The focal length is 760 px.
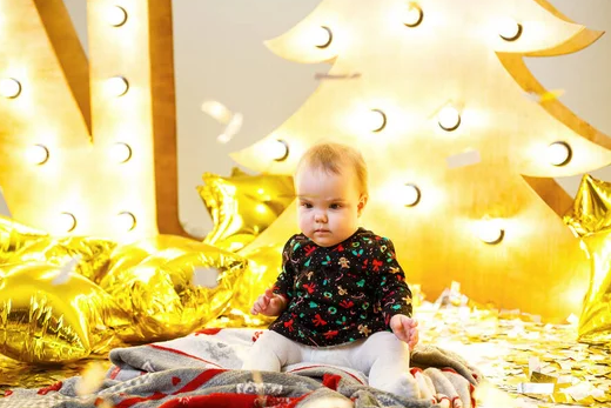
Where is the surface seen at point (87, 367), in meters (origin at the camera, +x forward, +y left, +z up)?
(1.75, 0.51, -0.38)

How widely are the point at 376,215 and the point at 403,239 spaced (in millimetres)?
115

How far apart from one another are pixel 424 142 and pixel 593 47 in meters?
0.56

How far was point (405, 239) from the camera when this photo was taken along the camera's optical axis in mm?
2383

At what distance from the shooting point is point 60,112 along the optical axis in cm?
270

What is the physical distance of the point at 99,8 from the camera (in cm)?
266

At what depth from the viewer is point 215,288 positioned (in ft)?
6.55

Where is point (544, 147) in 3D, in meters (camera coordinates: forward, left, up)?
(2.17, -0.68, 0.16)

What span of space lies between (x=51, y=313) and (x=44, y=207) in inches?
44.4

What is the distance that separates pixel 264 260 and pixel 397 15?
0.87 m

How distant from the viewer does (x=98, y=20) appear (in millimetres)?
2661

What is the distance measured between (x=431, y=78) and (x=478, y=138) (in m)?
0.24

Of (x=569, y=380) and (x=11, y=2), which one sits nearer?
(x=569, y=380)

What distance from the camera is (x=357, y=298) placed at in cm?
155

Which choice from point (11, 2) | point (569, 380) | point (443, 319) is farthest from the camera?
point (11, 2)

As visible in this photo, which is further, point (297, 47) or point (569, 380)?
point (297, 47)

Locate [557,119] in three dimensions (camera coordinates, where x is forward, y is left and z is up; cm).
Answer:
(219, -72, 24)

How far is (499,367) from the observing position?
5.50ft

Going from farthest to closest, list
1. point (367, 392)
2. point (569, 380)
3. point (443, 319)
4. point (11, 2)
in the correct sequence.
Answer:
point (11, 2) > point (443, 319) > point (569, 380) > point (367, 392)

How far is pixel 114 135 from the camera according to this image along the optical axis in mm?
2673

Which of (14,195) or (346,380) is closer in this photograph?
(346,380)

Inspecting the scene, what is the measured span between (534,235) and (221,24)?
1.37m

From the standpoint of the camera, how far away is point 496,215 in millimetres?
2259
